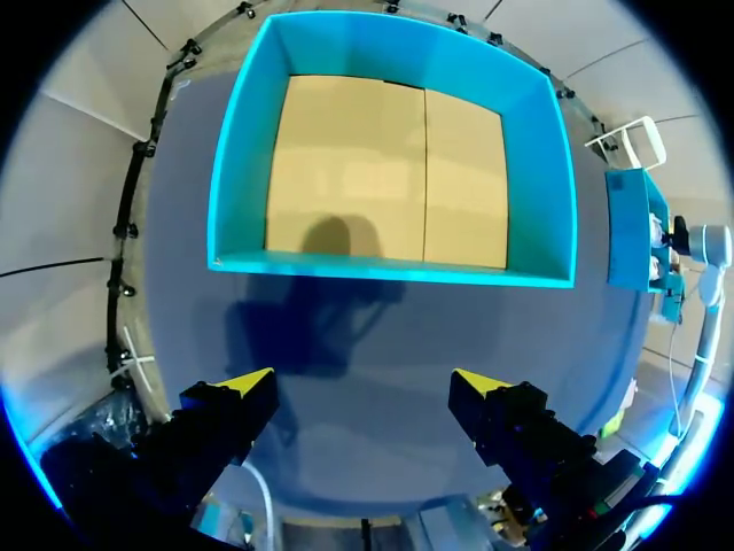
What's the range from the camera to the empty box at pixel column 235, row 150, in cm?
About 17.4 centimetres.

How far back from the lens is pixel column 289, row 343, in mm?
About 322 millimetres.

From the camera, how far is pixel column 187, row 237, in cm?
About 28.3 centimetres.

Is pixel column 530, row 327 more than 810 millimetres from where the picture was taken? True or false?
False.

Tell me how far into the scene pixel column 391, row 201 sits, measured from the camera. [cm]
About 30.7 centimetres.

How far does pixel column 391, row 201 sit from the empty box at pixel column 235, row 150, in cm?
About 20.3 centimetres.

